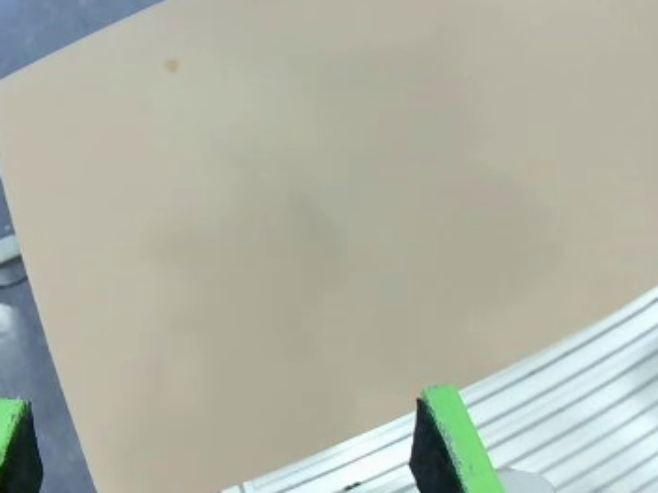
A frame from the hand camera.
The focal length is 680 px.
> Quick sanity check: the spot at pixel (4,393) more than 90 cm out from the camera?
yes
